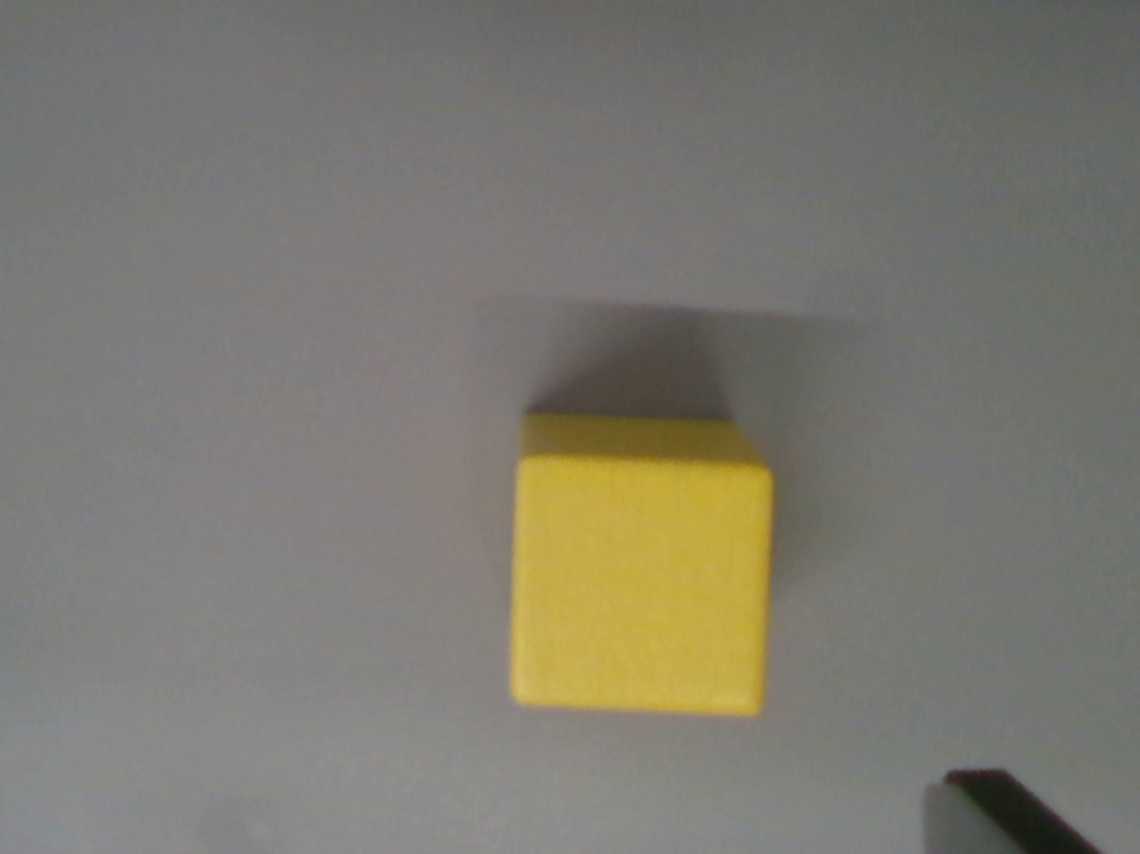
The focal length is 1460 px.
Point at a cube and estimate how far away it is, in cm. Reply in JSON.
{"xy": [644, 512], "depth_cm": 25.2}
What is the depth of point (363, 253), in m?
0.293
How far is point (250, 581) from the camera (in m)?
0.300
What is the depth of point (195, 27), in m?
0.290
